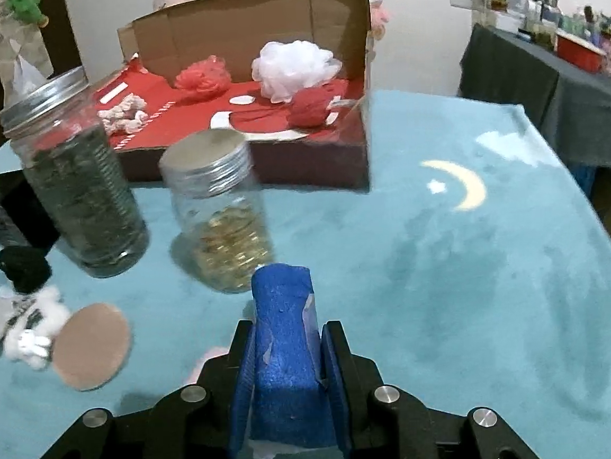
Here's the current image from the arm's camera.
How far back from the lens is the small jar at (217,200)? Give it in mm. 137 millimeters
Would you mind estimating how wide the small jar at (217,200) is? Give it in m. 0.041 meters
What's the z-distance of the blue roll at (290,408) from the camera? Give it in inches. 3.6 inches
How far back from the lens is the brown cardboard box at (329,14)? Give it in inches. 13.1 inches
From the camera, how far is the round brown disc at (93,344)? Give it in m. 0.148 meters
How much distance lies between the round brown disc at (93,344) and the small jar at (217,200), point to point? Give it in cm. 10.3 centimeters
